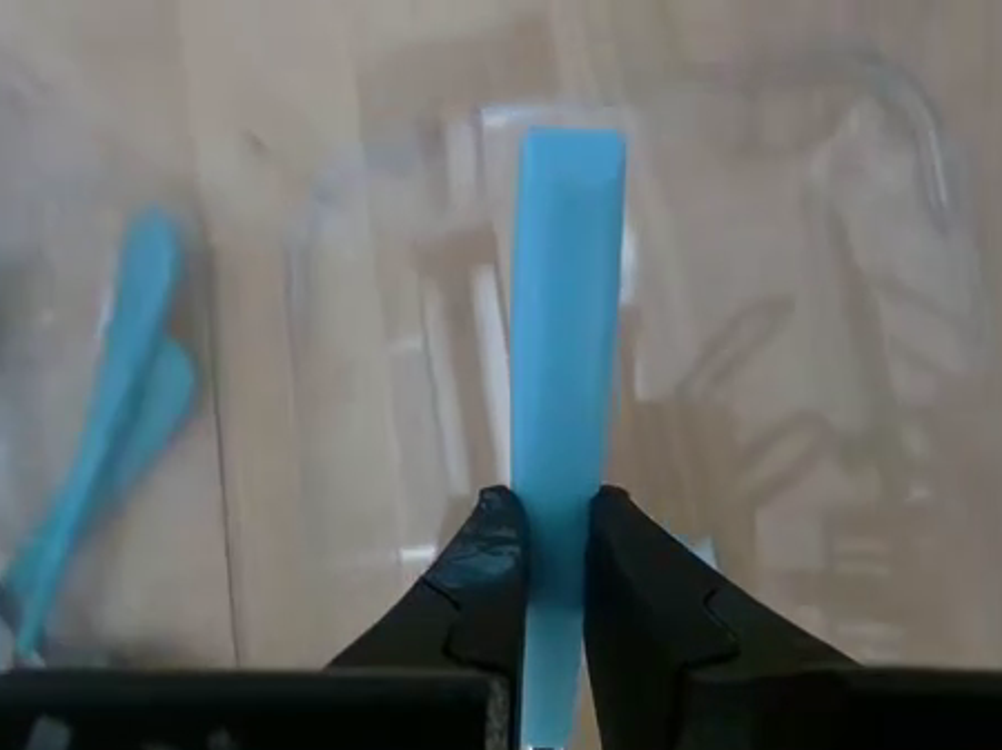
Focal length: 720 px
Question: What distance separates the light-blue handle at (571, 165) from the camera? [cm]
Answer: 9.1 centimetres.

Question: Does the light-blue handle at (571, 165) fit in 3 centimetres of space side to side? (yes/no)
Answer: Yes.

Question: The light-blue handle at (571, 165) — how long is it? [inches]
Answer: 3.4 inches.

